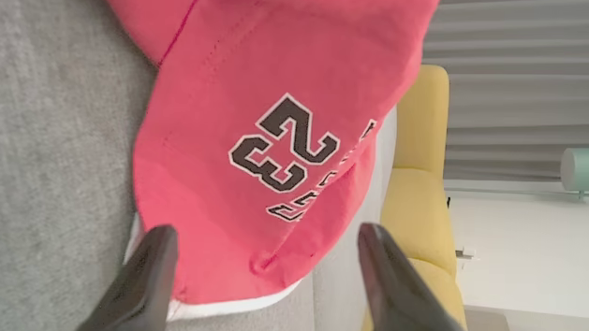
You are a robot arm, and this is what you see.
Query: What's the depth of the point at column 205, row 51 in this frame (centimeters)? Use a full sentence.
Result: The point at column 205, row 51 lies at roughly 13.4 centimeters from the camera.
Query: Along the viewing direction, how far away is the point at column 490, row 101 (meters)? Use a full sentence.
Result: The point at column 490, row 101 appears at a camera distance of 3.480 meters.
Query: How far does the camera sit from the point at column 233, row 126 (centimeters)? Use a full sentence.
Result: The depth of the point at column 233, row 126 is 14.9 centimeters.
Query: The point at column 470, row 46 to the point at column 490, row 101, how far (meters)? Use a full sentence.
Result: The point at column 470, row 46 and the point at column 490, row 101 sit about 0.426 meters from each other.
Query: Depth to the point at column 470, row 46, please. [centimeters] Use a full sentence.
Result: The depth of the point at column 470, row 46 is 341.6 centimeters.
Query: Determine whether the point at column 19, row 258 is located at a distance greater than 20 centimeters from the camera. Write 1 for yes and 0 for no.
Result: 0
